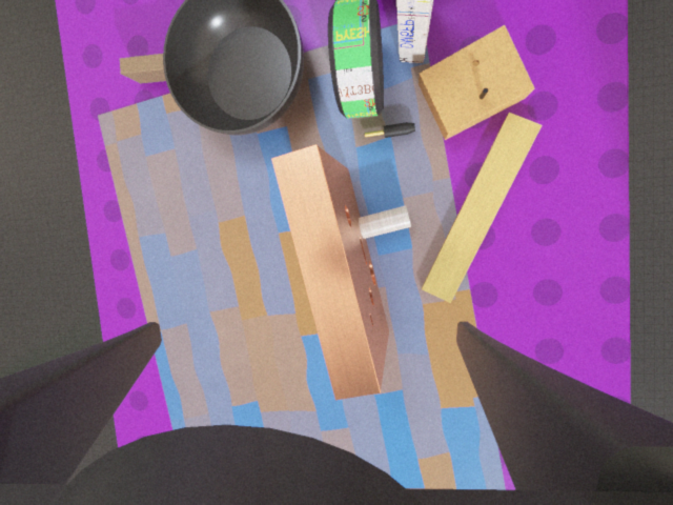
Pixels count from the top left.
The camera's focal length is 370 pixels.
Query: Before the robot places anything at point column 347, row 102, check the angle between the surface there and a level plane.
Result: about 62 deg
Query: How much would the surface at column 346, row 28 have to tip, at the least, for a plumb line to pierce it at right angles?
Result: about 8 deg
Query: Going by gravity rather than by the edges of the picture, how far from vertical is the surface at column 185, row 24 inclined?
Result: about 10 deg
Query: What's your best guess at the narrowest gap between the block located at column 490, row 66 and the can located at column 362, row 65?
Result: about 3.0 cm
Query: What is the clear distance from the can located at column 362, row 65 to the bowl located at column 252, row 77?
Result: about 3.0 cm
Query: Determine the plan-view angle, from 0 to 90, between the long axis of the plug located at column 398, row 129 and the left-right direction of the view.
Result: about 6 deg
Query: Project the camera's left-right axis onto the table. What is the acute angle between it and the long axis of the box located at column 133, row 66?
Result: about 1 deg
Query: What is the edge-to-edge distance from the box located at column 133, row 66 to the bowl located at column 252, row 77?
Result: about 1.0 cm
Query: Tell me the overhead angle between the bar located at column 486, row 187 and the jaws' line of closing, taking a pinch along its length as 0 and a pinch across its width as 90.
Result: about 65 deg
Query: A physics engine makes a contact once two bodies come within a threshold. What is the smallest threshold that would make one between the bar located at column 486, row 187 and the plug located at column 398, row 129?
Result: about 6.6 cm
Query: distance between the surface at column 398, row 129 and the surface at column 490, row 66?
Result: about 8.6 cm
